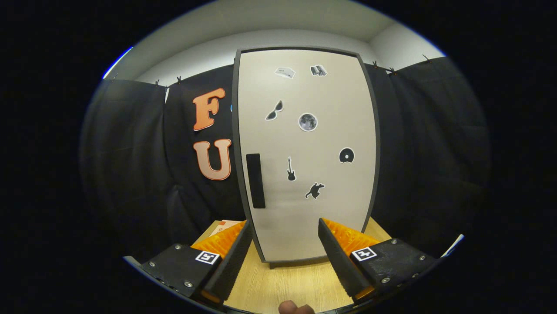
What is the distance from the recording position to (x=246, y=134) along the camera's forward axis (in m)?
0.29

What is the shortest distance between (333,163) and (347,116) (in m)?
0.13

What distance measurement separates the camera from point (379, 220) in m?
0.90

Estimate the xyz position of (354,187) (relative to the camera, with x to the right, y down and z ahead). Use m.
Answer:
(0.177, 0.070, 0.319)

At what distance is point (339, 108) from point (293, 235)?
38.5cm

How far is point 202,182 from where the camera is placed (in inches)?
31.99

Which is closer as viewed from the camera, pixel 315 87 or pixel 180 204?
pixel 315 87

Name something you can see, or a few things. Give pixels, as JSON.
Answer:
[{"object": "light wood-grain tabletop", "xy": [283, 283]}]

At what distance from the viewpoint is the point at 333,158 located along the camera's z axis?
0.30 m

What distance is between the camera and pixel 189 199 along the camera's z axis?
0.81m

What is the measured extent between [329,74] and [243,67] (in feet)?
0.69

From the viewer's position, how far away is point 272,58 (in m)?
0.25

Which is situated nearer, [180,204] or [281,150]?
[281,150]

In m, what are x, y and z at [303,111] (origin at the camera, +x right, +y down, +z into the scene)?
(0.044, -0.125, 0.283)

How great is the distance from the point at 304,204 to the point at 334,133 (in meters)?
0.20

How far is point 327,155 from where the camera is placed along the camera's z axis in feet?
0.99

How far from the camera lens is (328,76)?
10.44 inches
